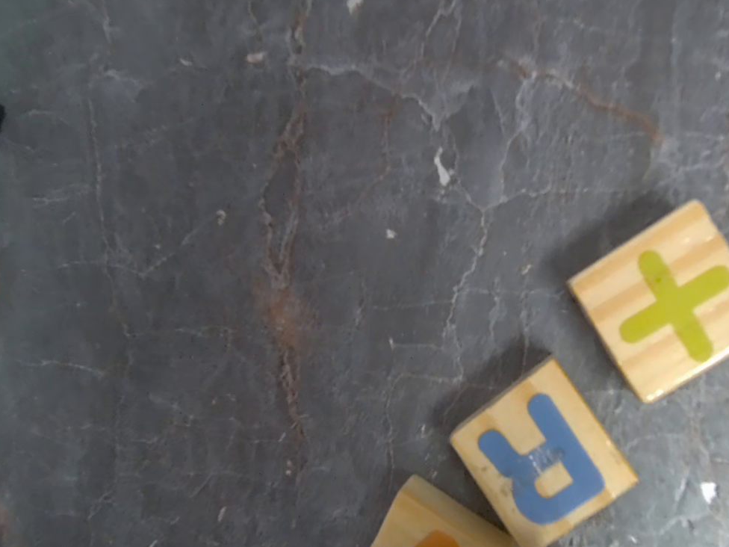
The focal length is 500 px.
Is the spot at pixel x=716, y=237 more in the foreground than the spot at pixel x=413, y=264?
Yes.
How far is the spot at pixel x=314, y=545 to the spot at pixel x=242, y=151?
Close to 0.102 m.
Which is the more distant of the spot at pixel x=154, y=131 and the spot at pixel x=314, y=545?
The farther one is the spot at pixel x=154, y=131.
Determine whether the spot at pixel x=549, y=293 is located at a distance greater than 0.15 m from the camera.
No.
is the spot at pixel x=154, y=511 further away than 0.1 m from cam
Yes.
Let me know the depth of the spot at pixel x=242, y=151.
It's roughly 0.147 m from the lens.
